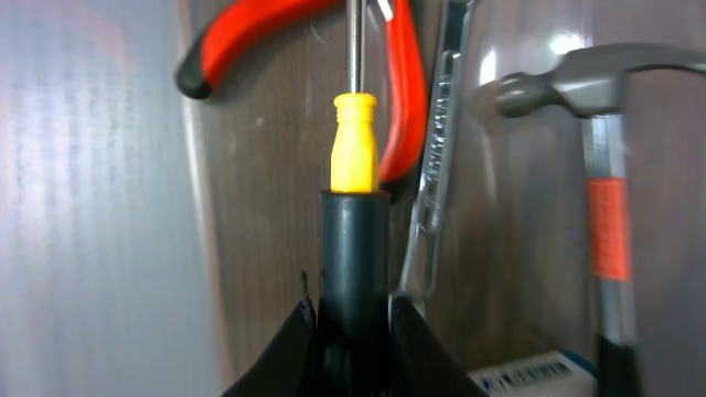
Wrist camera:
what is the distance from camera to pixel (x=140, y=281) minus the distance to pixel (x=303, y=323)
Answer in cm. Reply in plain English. Along the optical axis, pixel (x=140, y=281) lies beyond pixel (x=303, y=323) by 5.5 centimetres.
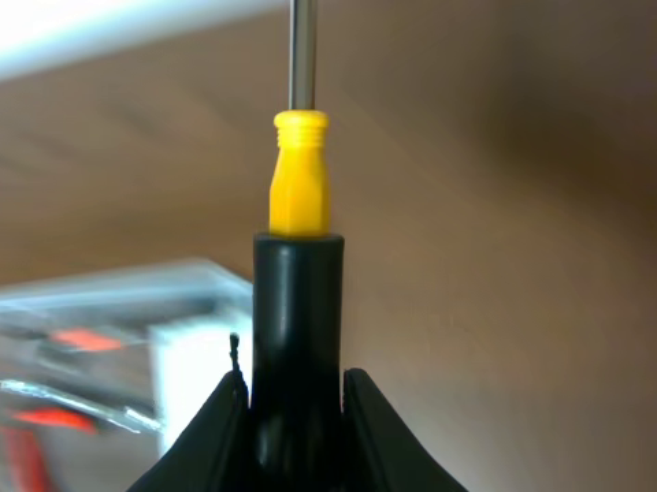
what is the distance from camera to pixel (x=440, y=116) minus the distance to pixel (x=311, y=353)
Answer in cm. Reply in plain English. Along the optical axis, pixel (x=440, y=116) lies beyond pixel (x=311, y=353) by 23.3 centimetres.
